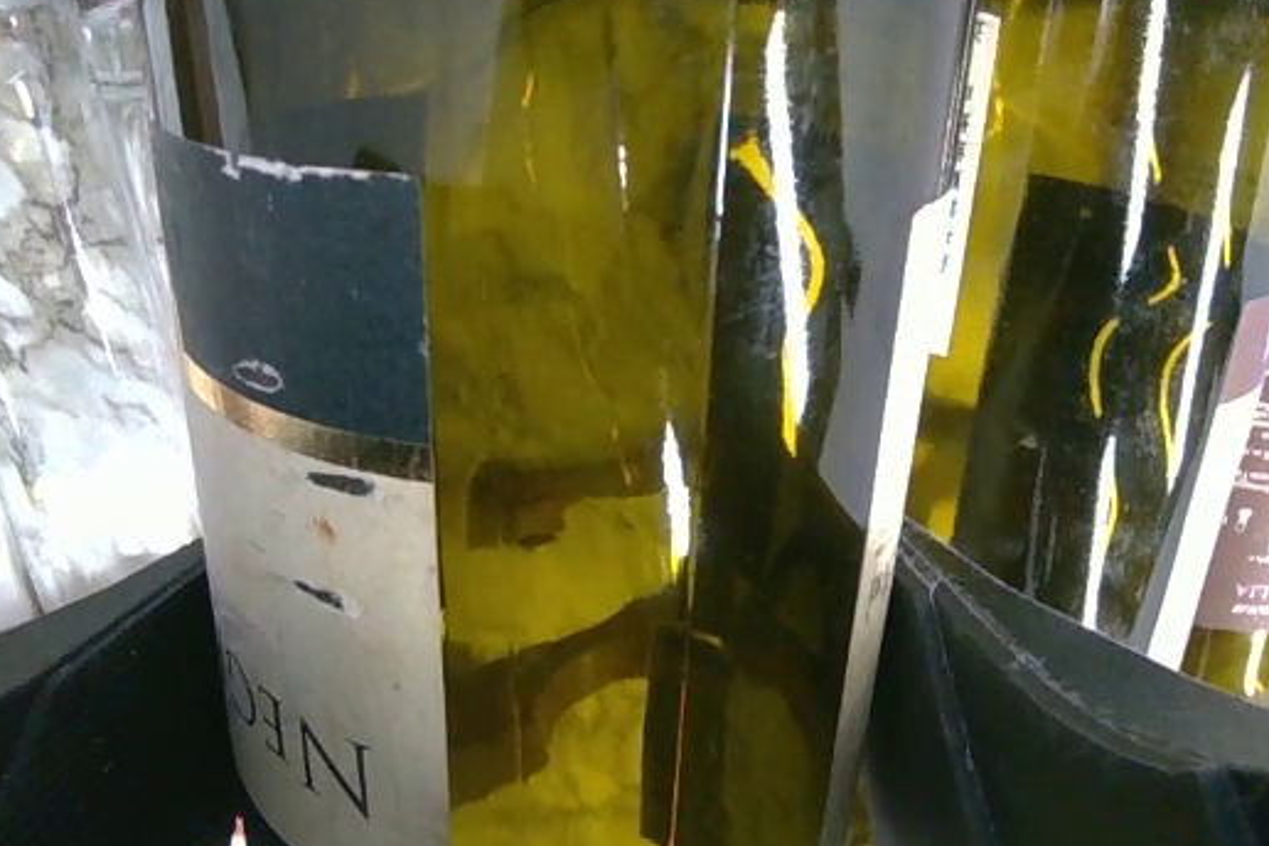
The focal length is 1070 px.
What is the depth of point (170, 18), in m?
0.07
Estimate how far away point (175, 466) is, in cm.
36.2
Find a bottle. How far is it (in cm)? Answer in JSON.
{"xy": [559, 20], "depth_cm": 6.6}
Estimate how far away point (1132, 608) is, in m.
0.15
